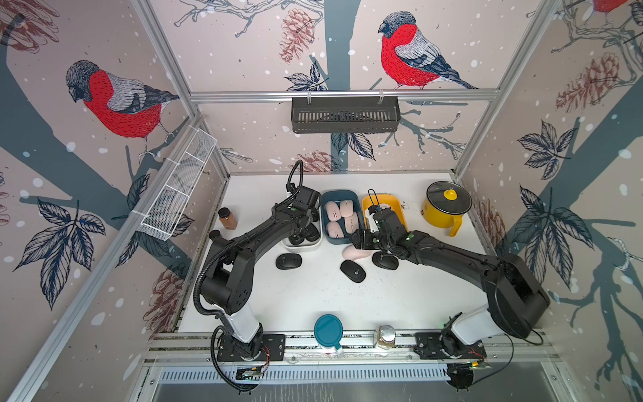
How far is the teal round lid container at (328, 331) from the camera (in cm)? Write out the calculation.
Real size ≈ 8.7 cm
Edges: (313, 331), (343, 331)
Size in the image = 343 − 313 = 30 px
Focal length ≈ 240 px
Distance = focal length × real size ÷ size in the image = 240 × 8.7 ÷ 30 = 69.6 cm
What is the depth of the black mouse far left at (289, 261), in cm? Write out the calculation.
Real size ≈ 9.7 cm
Edges: (276, 261), (302, 261)
Size in the image = 302 − 276 = 26 px
Distance = focal length × real size ÷ size in the image = 240 × 9.7 ÷ 26 = 89.5 cm
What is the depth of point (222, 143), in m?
1.142
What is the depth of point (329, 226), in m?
1.007
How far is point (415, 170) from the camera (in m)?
1.274
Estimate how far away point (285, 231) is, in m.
0.620
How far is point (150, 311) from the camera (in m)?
0.765
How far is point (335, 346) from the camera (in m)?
0.689
